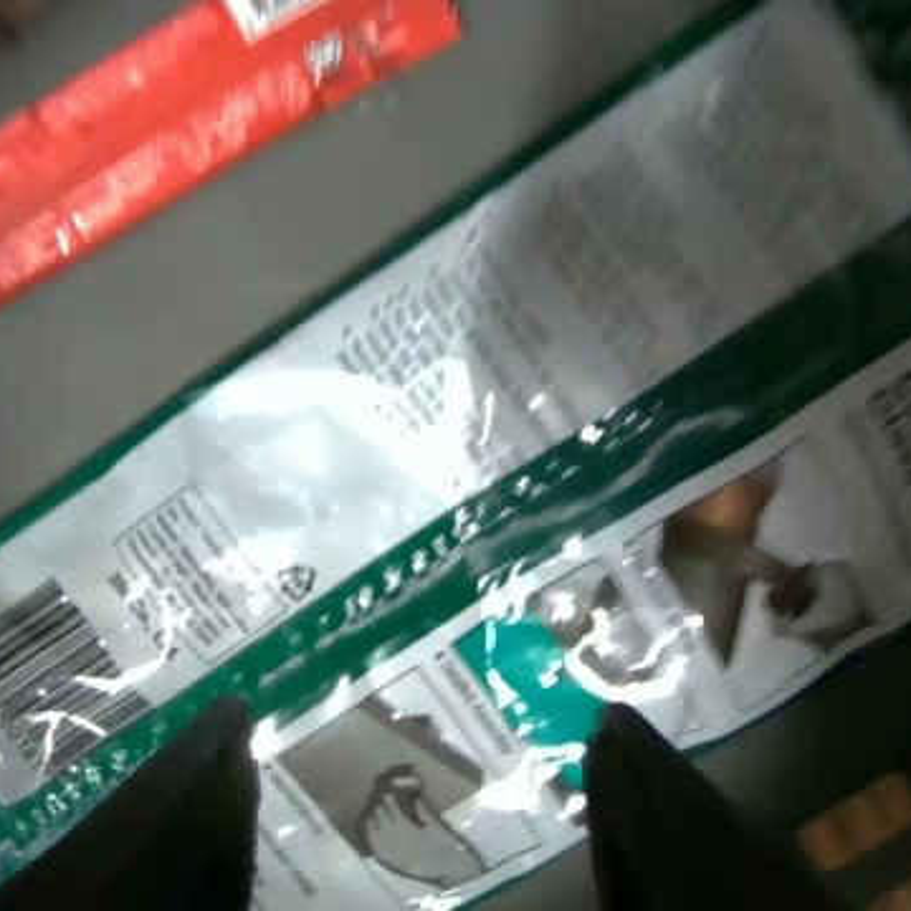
**Question:** Should the end effector go left or right so it's aligned with the red bar wrapper @ (x=244, y=67)?
[A] right
[B] left
**Answer:** [B]

**Question:** Determine whether the green packet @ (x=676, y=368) is within 20 cm of the end-effector fingertips.
[A] No
[B] Yes
**Answer:** [B]

**Question:** What is the forward (approach-axis) distance from the jaw tips to the red bar wrapper @ (x=244, y=67)?
[A] 46.5 cm
[B] 22.6 cm
[C] 11.0 cm
[D] 95.6 cm
**Answer:** [C]

**Question:** Looking at the wrist camera feed, what's the up/down separation between the red bar wrapper @ (x=244, y=67) and the gripper's pointing line?
[A] 7.0 cm down
[B] 7.0 cm up
**Answer:** [B]

